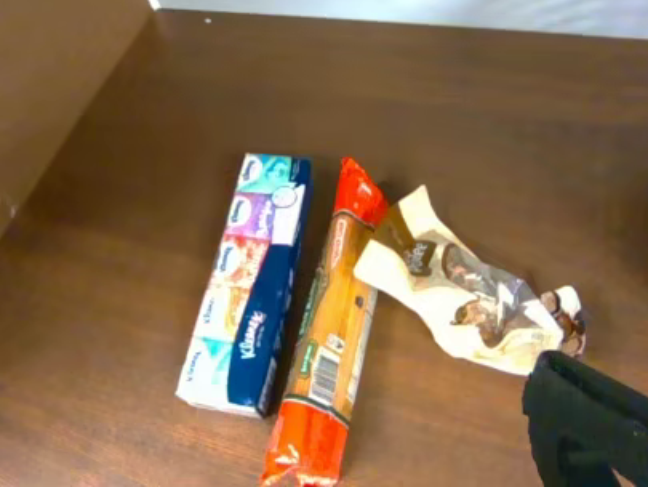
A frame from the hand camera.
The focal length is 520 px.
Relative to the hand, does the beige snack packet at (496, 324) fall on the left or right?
To grasp the beige snack packet at (496, 324), the jaws have to slide right.

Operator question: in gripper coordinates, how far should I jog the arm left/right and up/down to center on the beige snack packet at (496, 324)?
To line the gripper up with the beige snack packet at (496, 324) in its own frame, it should move 194 millimetres to the right and 227 millimetres down.

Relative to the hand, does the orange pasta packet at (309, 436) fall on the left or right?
To grasp the orange pasta packet at (309, 436), the jaws have to slide right.

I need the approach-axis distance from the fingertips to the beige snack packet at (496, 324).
Only counting the approach direction, the beige snack packet at (496, 324) is forward of the fingertip plane by 290 millimetres.

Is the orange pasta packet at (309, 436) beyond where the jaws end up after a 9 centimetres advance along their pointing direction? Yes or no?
yes

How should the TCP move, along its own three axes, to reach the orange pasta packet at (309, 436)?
The TCP reaches the orange pasta packet at (309, 436) after a tool-frame translation of 26 millimetres to the right, 273 millimetres down and 212 millimetres forward.

